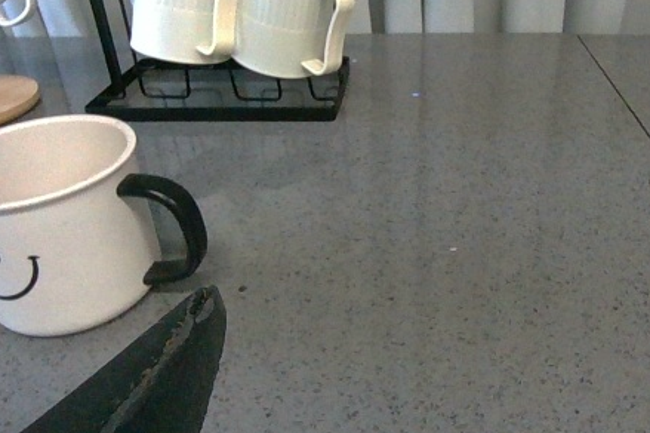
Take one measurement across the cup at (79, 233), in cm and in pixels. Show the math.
Physical span ~ 11.9 cm
Edges: (15, 125), (125, 310)
Apparent span = sqrt((125 - 15)**2 + (310 - 125)**2) = 215 px
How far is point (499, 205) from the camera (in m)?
0.409
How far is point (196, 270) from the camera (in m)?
0.352
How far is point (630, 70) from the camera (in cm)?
62.7
